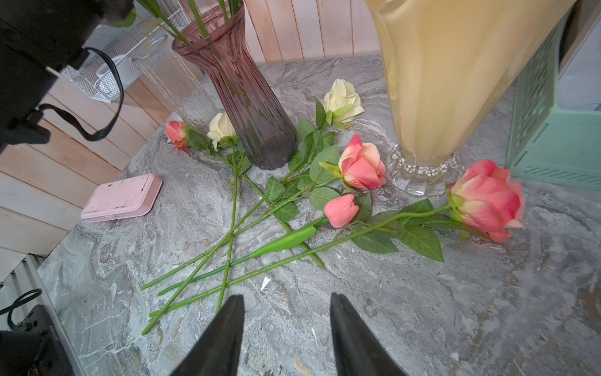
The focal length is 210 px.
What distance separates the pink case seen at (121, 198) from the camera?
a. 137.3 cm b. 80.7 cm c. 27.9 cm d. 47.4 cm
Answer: d. 47.4 cm
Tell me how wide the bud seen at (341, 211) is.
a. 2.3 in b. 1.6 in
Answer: b. 1.6 in
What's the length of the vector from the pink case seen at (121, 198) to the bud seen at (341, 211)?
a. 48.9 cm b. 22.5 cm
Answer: a. 48.9 cm
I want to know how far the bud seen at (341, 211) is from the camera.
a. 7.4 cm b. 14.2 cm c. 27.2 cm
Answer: c. 27.2 cm
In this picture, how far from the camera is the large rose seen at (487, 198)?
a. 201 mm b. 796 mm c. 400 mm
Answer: a. 201 mm
